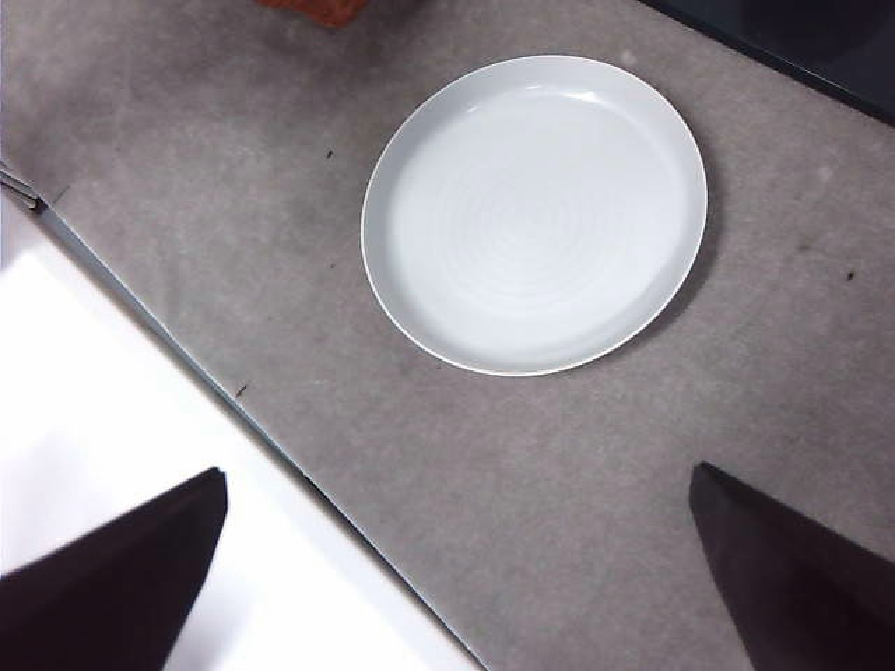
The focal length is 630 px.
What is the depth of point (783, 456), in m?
0.291
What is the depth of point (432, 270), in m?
0.358
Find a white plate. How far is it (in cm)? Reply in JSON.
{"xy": [533, 220], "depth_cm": 35.1}
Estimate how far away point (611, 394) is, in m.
0.318
